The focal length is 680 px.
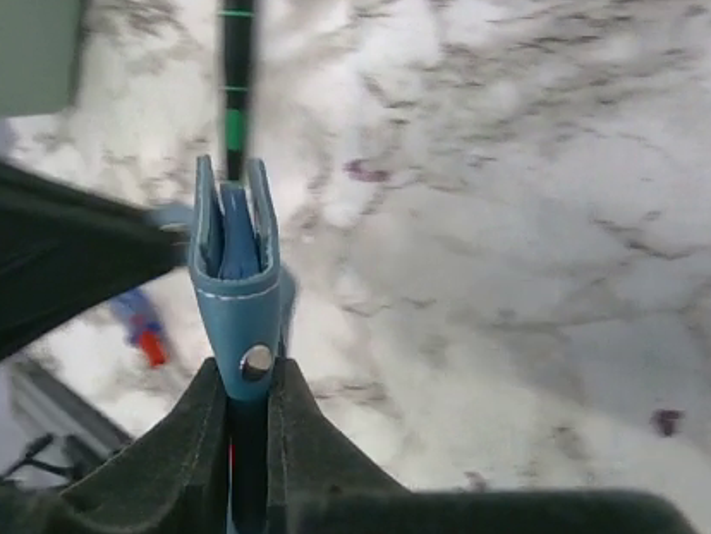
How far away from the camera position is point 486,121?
0.24 m

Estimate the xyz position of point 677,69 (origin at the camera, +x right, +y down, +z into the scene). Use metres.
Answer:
(0.088, -0.054, 0.194)

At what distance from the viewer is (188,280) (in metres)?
0.41

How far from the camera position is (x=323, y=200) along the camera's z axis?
0.31 metres

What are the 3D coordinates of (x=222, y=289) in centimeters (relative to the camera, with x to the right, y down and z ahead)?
(-2.2, 0.4, 11.1)

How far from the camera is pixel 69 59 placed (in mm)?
492

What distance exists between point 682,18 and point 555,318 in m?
0.10

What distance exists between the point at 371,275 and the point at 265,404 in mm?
173

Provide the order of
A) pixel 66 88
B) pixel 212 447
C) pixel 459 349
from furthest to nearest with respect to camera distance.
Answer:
pixel 66 88 → pixel 459 349 → pixel 212 447

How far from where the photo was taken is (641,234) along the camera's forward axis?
8.11 inches

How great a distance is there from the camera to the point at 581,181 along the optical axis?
0.714ft

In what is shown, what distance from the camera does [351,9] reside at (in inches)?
11.16

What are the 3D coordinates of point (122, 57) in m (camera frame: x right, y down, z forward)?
(-0.158, -0.143, 0.446)

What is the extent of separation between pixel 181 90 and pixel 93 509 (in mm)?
356

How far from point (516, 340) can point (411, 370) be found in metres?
0.05

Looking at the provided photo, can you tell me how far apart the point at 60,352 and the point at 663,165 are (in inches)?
22.38

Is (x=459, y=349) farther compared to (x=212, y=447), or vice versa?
(x=459, y=349)

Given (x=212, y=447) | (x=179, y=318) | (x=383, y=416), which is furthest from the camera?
(x=179, y=318)

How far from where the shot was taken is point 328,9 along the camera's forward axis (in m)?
0.29

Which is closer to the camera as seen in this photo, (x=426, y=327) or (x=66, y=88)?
(x=426, y=327)

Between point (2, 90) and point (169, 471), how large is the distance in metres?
0.47

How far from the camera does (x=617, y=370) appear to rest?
0.21m

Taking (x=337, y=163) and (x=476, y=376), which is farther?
(x=337, y=163)
